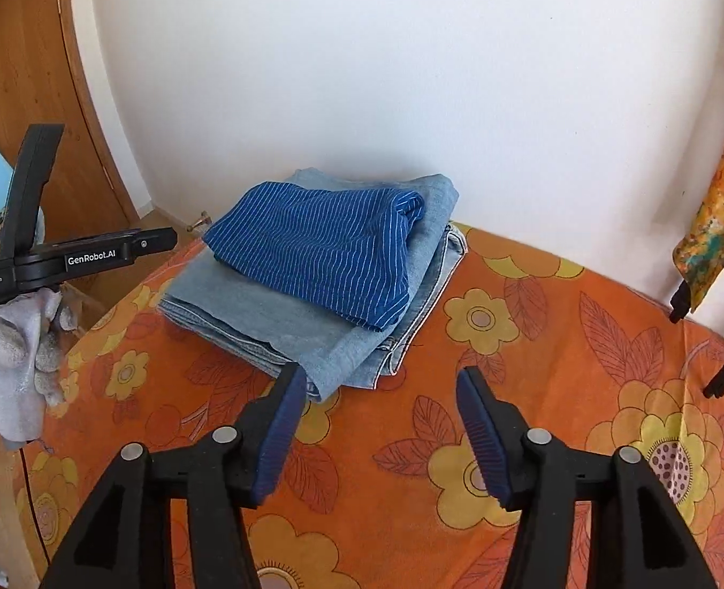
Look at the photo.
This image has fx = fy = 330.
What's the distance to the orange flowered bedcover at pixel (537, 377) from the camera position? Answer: I'd say 22.3 centimetres.
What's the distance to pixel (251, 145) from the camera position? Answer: I'd say 52.6 centimetres.
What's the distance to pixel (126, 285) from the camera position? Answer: I'd say 102.3 centimetres.
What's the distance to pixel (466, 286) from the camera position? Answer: I'd say 30.0 centimetres.
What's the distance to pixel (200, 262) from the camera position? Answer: I'd say 32.7 centimetres.
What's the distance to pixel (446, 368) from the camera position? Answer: I'd say 24.4 centimetres.
